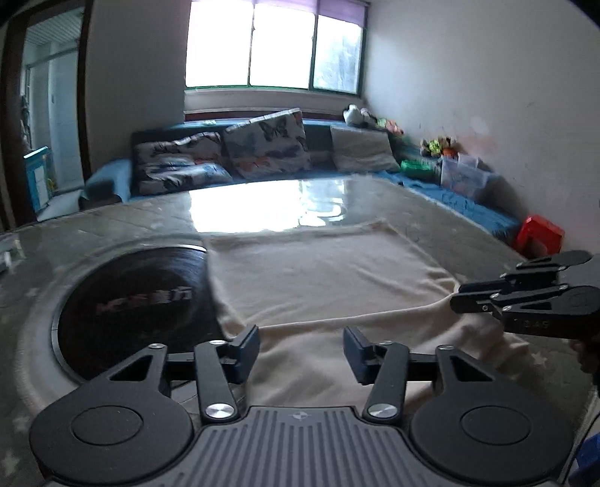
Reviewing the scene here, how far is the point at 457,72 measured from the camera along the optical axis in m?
1.693

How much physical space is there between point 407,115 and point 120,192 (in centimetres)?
256.4

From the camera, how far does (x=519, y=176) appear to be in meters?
1.524

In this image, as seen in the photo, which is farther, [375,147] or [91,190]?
[375,147]

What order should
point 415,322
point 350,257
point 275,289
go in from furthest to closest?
1. point 350,257
2. point 275,289
3. point 415,322

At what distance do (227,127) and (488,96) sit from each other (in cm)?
203.9

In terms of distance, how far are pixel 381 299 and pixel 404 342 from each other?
0.064 meters

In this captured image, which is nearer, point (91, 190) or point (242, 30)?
point (91, 190)

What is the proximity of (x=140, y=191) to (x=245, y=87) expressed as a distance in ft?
5.522

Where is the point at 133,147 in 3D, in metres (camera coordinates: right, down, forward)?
(-1.184, -0.812, 1.539)

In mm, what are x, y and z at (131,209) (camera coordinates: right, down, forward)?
(-333, -106, 457)

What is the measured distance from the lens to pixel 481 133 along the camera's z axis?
172.1 cm

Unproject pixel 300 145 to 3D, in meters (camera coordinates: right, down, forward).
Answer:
(-0.030, -0.897, 1.976)

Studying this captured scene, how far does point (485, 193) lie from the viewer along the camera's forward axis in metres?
1.705

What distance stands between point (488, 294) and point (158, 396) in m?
0.240

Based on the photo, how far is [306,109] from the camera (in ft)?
8.628

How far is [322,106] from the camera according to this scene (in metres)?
2.696

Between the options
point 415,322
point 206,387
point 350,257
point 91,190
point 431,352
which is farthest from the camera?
point 91,190

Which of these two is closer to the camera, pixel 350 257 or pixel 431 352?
pixel 431 352

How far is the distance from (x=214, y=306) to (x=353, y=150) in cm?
218.9

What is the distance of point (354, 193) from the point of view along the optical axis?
59.6 centimetres

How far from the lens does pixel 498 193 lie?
5.677 ft

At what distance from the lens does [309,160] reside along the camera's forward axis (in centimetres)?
204.2
